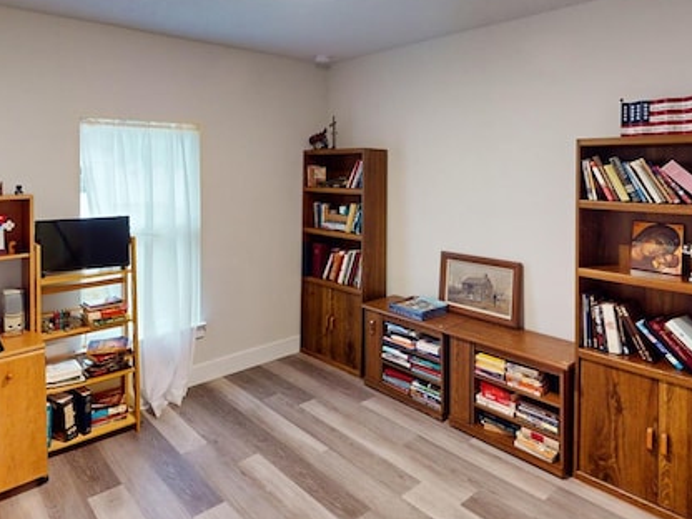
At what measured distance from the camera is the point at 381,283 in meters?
4.19

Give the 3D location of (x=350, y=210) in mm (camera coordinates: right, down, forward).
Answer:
(15, -387, 4115)

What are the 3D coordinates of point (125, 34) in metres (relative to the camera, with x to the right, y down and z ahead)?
(-1.43, -1.47, 3.17)

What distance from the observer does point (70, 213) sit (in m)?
3.00

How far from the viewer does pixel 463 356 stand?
10.9 ft

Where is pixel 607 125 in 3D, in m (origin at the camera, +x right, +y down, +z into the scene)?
(1.39, -0.73, 3.02)

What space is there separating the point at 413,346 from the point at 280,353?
1.32 m

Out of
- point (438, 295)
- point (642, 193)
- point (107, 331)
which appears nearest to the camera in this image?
point (642, 193)

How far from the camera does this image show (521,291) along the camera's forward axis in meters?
3.46

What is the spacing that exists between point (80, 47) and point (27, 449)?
2328 mm

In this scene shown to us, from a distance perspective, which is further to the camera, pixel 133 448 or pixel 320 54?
pixel 320 54

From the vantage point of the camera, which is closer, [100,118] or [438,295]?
[100,118]

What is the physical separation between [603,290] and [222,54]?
2.92 meters

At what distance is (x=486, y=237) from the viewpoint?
3.61 meters

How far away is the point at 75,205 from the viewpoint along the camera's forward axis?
3.02 m

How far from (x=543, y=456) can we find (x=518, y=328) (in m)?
0.78

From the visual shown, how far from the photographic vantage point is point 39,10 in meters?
2.74

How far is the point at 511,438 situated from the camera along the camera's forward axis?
3.16 meters

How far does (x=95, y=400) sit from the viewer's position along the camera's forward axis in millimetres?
3051

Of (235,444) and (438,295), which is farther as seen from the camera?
(438,295)

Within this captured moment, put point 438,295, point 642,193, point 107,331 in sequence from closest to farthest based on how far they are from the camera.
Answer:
point 642,193
point 107,331
point 438,295

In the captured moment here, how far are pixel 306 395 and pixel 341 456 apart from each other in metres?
0.81

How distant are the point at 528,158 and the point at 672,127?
87cm
